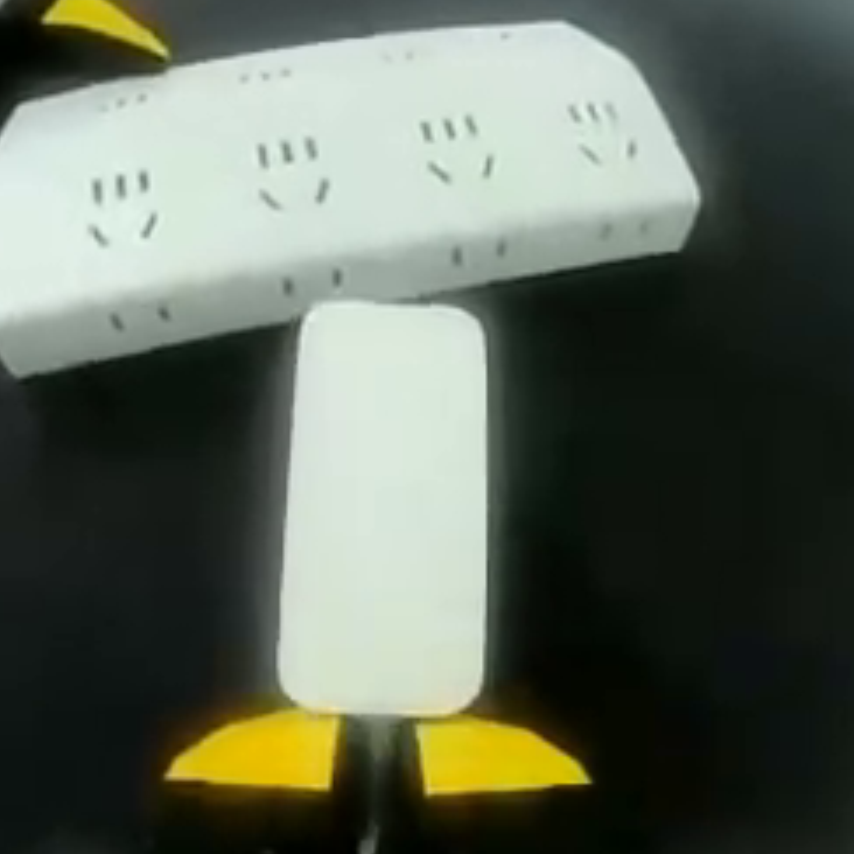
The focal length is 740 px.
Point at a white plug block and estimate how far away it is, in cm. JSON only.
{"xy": [386, 537], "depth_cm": 11.1}
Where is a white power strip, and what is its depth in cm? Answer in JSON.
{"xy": [190, 204], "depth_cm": 18.2}
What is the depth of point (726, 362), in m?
0.193
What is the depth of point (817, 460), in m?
0.176
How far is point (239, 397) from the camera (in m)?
0.185
